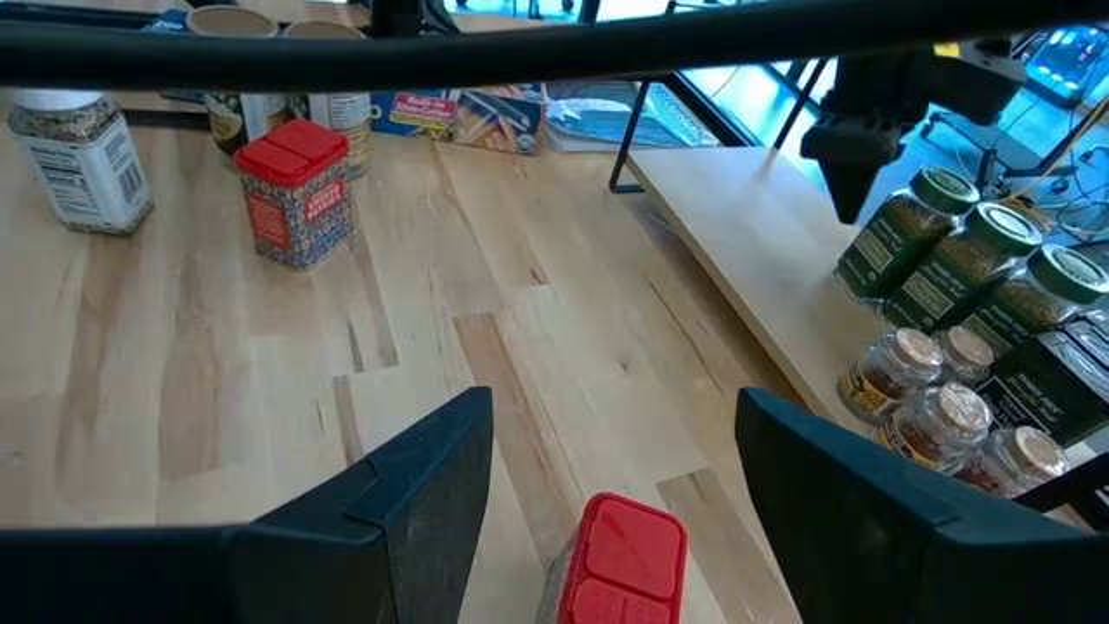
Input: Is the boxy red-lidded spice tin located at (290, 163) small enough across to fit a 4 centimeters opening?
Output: no
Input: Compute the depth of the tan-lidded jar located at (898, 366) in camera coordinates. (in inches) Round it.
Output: 13 inches
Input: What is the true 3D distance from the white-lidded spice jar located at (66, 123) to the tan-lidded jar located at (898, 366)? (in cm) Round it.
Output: 52 centimeters
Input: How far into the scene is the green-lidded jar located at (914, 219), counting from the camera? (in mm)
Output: 413 millimeters
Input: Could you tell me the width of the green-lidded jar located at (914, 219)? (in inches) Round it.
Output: 2 inches
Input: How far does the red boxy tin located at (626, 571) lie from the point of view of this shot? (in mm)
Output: 230 millimeters
